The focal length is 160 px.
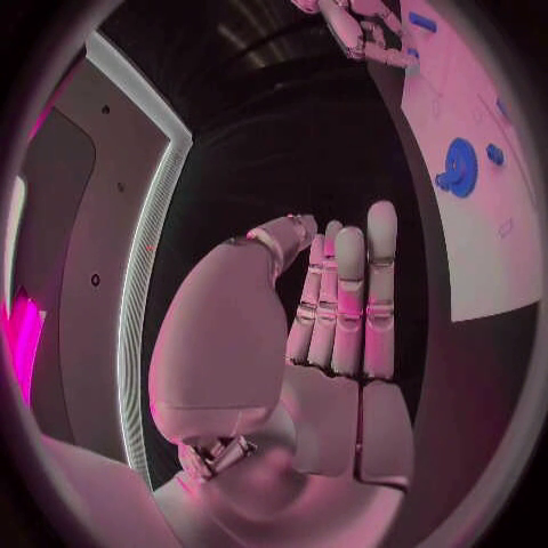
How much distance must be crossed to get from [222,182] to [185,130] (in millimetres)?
1130

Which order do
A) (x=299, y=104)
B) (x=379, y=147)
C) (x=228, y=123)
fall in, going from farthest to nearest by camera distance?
(x=228, y=123) > (x=299, y=104) > (x=379, y=147)

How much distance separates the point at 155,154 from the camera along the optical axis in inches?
48.45

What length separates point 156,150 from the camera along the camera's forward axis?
122.6cm

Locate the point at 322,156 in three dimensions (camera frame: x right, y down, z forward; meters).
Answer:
(0.231, -0.474, 0.674)

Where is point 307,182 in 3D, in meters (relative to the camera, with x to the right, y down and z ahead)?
(0.152, -0.361, 0.694)

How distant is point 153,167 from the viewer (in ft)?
4.094

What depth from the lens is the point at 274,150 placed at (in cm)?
81.5

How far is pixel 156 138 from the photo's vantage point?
3.894ft

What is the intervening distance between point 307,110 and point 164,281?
1.502 meters

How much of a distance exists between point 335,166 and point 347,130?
0.210m

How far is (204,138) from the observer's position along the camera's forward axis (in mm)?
1244

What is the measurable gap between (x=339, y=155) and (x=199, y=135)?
1.556m

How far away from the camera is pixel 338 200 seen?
2.015 ft

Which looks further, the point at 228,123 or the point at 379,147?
the point at 228,123

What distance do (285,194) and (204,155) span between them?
0.984 metres

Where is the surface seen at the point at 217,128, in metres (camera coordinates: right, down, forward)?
(-0.559, -1.118, 1.167)

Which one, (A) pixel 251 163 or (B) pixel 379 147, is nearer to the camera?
(B) pixel 379 147

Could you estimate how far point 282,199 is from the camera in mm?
744

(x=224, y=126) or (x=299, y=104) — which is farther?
(x=224, y=126)

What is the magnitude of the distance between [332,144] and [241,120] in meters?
0.832

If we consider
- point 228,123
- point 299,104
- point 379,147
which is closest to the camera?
point 379,147

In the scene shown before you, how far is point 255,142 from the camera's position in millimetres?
899
